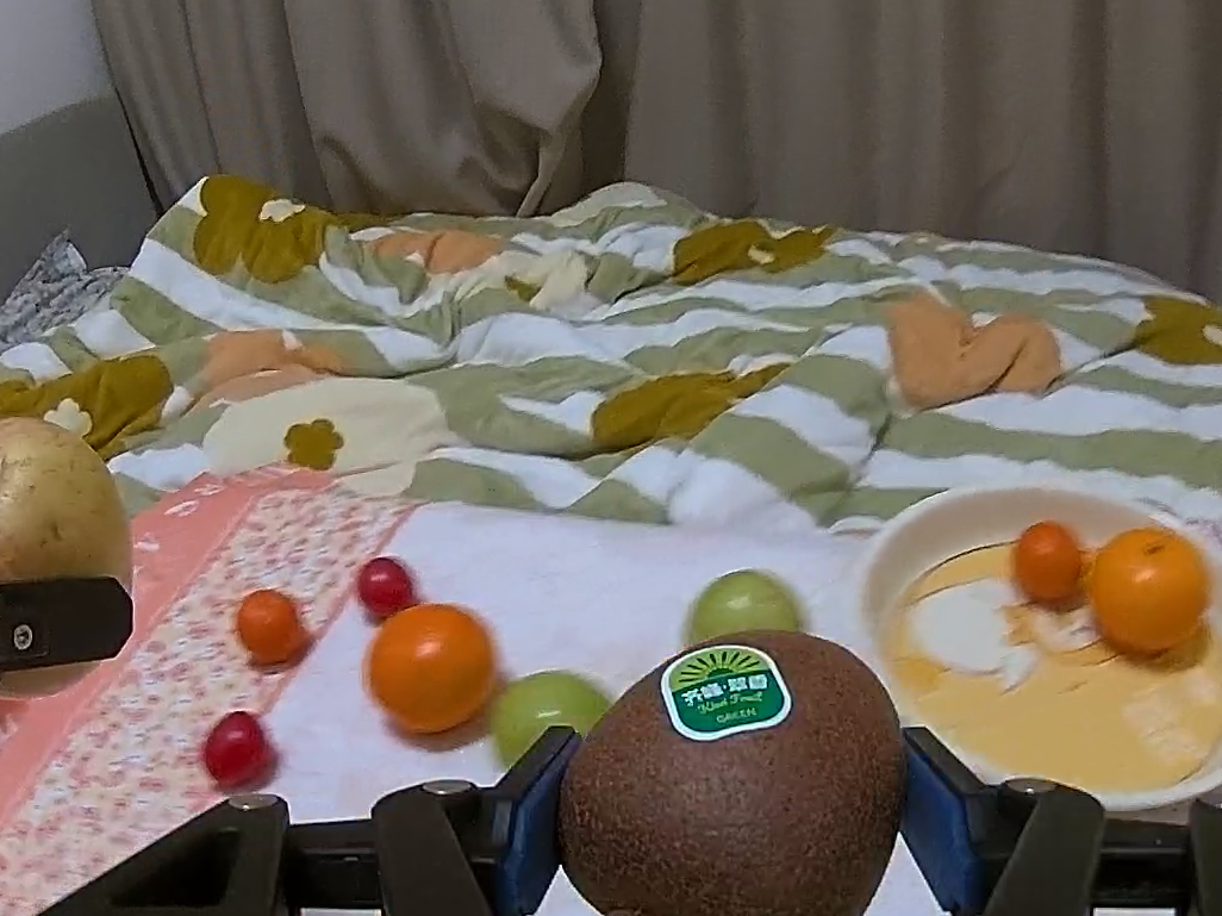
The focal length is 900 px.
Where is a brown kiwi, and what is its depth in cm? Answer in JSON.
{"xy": [729, 805], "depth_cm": 10.8}
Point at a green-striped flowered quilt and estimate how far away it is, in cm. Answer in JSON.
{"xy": [602, 362], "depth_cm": 96.7}
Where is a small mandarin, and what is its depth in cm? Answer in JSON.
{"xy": [270, 627], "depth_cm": 38.2}
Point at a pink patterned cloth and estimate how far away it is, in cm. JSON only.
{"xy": [54, 743], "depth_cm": 34.2}
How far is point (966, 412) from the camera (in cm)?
91.9
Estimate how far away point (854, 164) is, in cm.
141.8
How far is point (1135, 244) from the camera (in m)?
1.402
